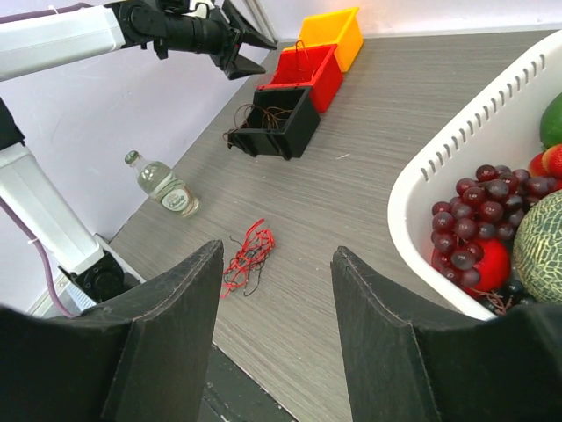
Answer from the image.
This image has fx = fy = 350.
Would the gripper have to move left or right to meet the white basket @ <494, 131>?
Right, I think.
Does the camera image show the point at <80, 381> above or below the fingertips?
The point at <80, 381> appears below the fingertips in the camera image.
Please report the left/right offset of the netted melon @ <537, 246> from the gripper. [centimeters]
Maybe 22.2 cm to the right.
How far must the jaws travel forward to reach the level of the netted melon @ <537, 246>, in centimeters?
Around 8.3 cm forward.
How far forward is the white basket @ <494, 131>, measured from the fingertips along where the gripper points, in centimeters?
Still 22.3 cm.
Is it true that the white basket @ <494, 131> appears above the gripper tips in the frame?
Yes.
